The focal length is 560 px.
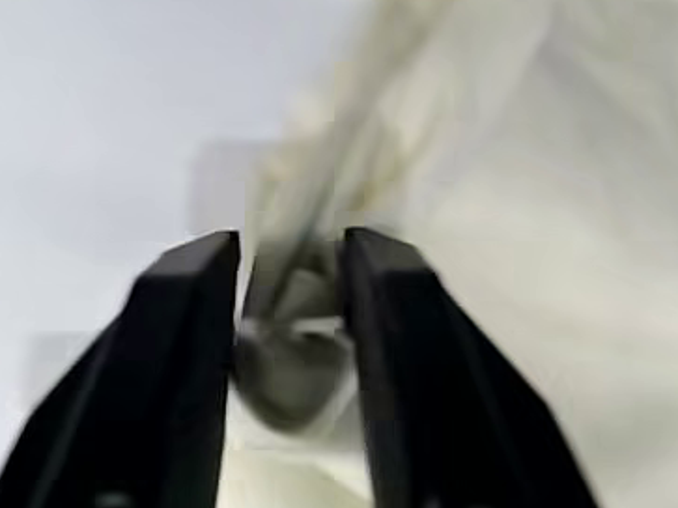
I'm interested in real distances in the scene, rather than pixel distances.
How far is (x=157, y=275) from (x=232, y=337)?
15mm

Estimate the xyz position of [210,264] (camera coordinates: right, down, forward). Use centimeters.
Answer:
(-1.8, 0.1, 7.9)

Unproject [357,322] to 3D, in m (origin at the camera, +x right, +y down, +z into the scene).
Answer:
(0.003, 0.010, 0.082)

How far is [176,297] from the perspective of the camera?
7.1cm

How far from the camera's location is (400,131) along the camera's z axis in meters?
0.135

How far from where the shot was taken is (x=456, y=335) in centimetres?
7.0

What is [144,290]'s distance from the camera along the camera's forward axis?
73 millimetres

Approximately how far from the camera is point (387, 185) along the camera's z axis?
0.126 meters

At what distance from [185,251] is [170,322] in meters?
0.017

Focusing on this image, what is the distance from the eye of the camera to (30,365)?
0.132 meters

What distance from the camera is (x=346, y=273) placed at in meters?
0.082

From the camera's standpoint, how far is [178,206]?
146 mm

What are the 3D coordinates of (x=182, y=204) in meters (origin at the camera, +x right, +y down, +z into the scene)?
(-0.041, -0.013, 0.146)

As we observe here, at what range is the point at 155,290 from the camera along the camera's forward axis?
73 mm

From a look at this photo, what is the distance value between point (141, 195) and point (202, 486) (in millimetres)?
95
